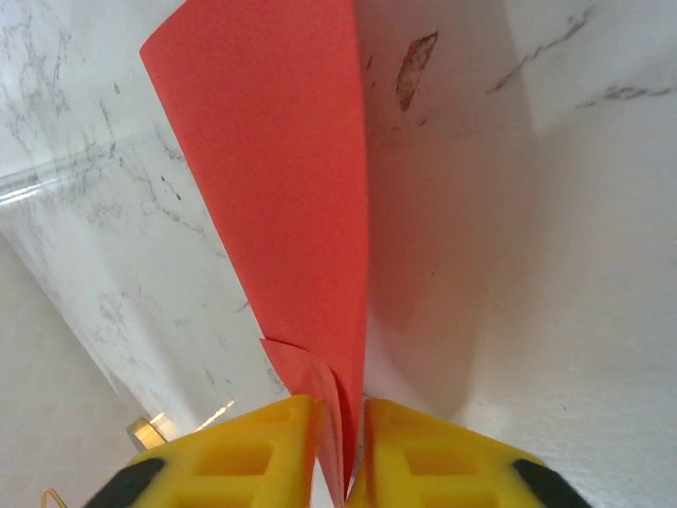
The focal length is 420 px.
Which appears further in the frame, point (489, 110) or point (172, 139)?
point (172, 139)

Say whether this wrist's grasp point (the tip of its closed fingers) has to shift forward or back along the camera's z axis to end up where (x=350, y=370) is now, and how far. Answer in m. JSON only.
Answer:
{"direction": "forward", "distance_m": 0.020}

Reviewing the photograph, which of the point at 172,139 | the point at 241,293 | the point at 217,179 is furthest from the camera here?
the point at 241,293

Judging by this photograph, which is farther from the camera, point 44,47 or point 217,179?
point 44,47

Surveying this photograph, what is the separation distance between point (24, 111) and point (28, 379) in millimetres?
551

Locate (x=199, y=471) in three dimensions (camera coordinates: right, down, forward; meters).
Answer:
(-0.021, 0.033, 0.063)

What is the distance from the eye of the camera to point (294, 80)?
0.288 feet

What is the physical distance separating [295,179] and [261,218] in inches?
0.82

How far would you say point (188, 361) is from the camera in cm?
26.5

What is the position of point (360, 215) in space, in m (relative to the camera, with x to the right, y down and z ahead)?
(0.005, -0.010, 0.096)

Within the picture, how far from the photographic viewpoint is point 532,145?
0.220 ft

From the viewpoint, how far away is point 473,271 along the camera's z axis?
0.087 metres

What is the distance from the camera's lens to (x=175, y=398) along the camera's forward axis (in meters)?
0.352

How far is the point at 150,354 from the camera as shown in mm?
331

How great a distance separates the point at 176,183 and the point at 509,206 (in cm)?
12.6

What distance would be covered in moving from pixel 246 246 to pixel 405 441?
0.259 ft

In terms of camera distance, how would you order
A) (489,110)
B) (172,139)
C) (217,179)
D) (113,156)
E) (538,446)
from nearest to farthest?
(489,110), (538,446), (217,179), (172,139), (113,156)

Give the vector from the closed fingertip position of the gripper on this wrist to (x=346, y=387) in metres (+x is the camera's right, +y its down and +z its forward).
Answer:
(0.002, -0.001, 0.018)

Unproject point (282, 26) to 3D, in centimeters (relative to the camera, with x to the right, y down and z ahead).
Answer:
(-1.1, -4.6, 8.3)

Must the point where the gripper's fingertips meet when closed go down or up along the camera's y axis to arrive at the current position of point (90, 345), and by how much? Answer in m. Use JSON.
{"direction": "down", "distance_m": 0.082}

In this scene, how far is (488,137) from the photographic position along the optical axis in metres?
0.071

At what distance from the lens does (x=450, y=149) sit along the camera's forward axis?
3.03 inches

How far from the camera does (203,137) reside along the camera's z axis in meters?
0.117

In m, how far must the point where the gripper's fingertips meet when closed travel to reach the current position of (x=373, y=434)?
0.022

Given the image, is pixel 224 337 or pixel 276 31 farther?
pixel 224 337

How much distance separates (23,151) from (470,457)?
350 mm

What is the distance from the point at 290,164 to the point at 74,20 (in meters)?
0.117
